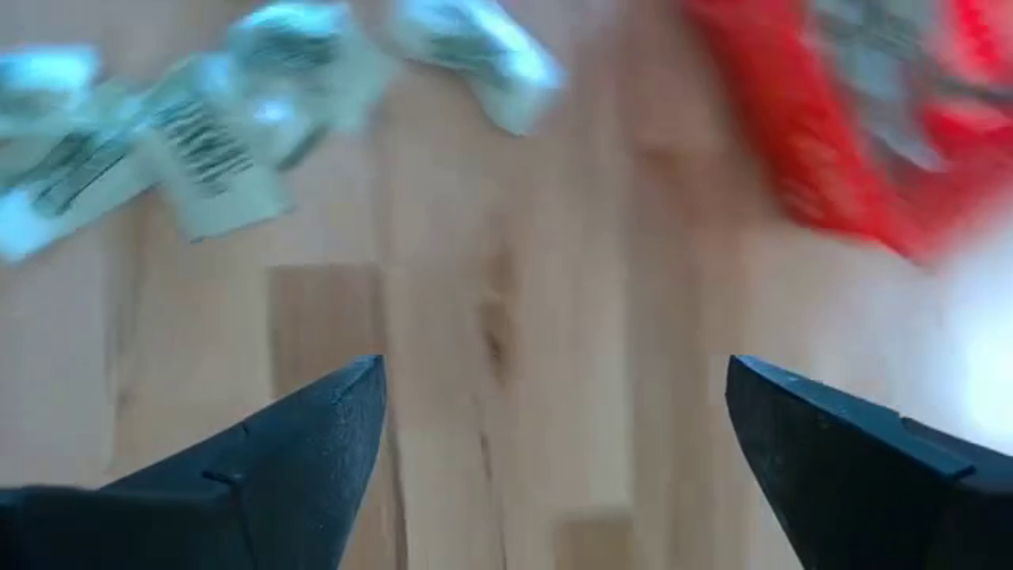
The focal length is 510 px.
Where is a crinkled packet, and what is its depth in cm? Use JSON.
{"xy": [227, 192], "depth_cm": 17.3}
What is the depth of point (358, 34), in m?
0.184
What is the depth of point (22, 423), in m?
0.165
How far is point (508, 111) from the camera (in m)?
0.195
